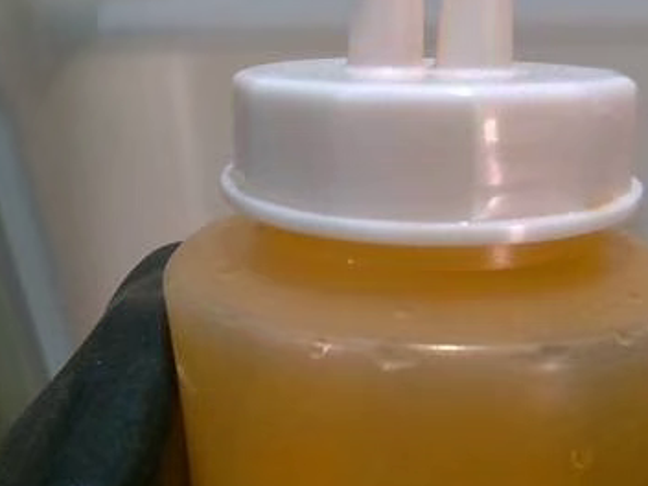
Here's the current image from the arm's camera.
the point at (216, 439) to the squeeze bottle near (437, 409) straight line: 1.9 cm
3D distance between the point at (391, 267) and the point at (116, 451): 2.6 cm
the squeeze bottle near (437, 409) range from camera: 5.5 cm
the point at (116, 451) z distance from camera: 5.8 cm
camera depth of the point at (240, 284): 6.2 cm
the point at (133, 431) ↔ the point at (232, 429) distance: 0.8 cm
